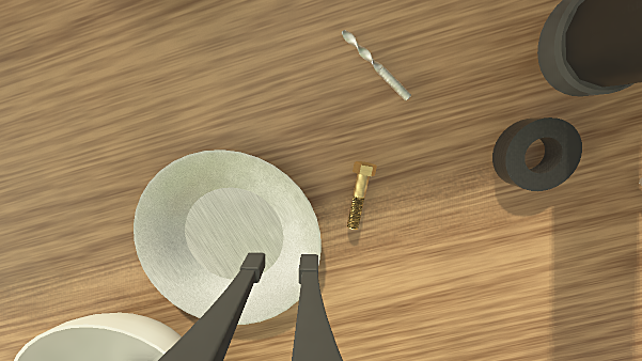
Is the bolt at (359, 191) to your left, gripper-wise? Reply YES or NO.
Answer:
NO
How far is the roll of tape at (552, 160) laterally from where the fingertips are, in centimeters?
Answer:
right 23.1 cm
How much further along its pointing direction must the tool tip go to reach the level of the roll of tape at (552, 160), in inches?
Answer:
roughly 4.4 in
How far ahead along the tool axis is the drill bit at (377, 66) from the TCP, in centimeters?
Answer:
roughly 12.0 cm
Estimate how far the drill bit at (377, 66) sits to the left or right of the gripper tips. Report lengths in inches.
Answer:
right 2.8 in
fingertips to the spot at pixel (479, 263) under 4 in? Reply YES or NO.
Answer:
NO
